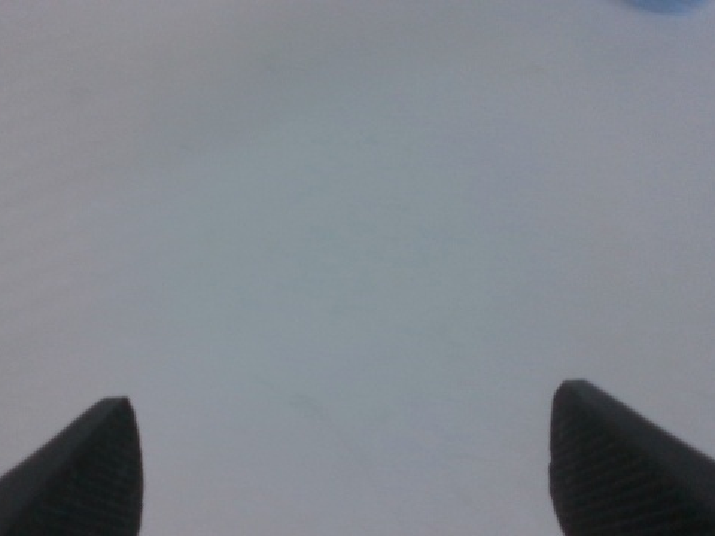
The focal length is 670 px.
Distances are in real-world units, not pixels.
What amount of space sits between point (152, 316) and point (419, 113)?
0.21 meters

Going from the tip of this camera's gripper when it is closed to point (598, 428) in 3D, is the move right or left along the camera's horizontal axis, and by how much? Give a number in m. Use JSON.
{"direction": "right", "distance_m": 0.036}

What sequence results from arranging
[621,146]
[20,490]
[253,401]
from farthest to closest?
[621,146] > [253,401] > [20,490]

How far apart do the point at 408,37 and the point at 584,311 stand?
21.9 cm

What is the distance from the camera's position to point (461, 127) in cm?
43.1

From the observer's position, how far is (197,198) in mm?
403

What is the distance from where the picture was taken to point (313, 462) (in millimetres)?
339

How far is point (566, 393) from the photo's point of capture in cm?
11.2

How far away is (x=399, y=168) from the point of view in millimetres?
416

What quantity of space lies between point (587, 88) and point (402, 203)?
149 millimetres

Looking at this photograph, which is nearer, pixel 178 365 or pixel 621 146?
pixel 178 365

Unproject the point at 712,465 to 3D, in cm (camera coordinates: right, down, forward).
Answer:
(4.6, 2.6, 9.0)

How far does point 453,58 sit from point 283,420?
264 mm

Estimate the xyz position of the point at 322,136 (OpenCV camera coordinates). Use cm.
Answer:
(-2.2, -8.3, 42.5)

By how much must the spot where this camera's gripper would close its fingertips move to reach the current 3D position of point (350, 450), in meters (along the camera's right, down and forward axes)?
(-0.003, 0.061, 0.222)

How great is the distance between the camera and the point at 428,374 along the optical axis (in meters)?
0.36

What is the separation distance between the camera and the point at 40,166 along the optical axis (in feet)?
1.36

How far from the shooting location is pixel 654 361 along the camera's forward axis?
36.6 centimetres

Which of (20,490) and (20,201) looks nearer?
(20,490)

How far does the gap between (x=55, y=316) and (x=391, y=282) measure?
0.616 feet

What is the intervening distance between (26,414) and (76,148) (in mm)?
168

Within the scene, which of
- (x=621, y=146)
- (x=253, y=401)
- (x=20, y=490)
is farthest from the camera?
(x=621, y=146)

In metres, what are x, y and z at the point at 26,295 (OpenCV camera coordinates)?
(-0.187, 0.016, 0.376)

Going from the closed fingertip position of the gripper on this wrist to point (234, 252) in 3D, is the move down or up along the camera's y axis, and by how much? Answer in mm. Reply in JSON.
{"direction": "up", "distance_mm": 40}

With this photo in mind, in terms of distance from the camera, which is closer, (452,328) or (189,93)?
(452,328)

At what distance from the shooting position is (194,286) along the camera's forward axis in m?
0.38

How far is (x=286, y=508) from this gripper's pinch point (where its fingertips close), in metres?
0.23
